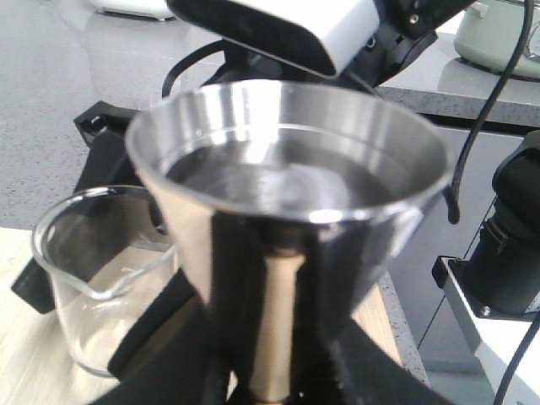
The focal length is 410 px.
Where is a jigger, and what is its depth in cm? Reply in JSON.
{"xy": [289, 187], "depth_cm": 12.5}
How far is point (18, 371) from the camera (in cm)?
19.0
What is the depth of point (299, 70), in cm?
18.4
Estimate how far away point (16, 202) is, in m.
0.31
